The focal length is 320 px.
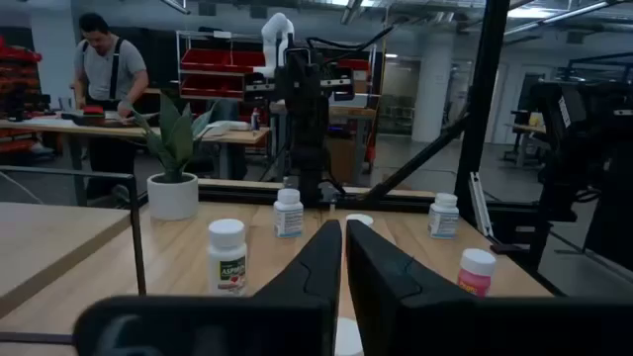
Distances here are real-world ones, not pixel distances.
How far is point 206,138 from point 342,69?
68.13 inches

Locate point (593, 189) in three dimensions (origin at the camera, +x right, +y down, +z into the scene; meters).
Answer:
(0.669, 0.020, 0.769)

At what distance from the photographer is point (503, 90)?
487.7 centimetres

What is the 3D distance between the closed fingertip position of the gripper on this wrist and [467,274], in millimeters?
347

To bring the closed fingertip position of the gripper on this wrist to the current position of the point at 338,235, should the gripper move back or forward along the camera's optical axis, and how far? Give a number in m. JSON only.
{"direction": "back", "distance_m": 0.019}

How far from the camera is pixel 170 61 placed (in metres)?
4.542

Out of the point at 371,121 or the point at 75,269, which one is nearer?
the point at 75,269

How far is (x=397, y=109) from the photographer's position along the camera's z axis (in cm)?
491.3

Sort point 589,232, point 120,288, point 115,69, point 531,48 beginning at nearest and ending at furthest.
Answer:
point 120,288, point 115,69, point 589,232, point 531,48

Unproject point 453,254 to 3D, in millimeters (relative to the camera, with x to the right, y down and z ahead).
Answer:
(239, 130, 565)

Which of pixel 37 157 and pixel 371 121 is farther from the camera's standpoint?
pixel 37 157

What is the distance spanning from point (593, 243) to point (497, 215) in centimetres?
266.6

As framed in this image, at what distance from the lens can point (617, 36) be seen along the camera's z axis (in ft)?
15.033

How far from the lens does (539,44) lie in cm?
475.0

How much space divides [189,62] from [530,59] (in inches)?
196.96

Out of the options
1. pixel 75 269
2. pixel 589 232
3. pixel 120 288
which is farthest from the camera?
pixel 589 232

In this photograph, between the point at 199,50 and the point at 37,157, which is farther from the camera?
the point at 199,50

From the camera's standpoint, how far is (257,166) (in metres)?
3.339

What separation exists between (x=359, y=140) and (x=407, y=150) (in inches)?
91.76

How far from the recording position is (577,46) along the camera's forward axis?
4.709 meters

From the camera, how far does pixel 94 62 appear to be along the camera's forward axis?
92.89 inches

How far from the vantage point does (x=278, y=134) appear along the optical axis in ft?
8.454

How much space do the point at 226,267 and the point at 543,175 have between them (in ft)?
2.570

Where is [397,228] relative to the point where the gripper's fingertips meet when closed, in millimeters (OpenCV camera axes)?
(153, 80, 554)

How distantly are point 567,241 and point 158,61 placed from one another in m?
5.239

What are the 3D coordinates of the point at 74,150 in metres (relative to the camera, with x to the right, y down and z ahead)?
(-1.869, -0.233, 2.429)

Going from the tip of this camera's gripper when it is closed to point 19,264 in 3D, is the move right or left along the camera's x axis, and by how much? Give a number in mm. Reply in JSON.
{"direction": "left", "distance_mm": 194}
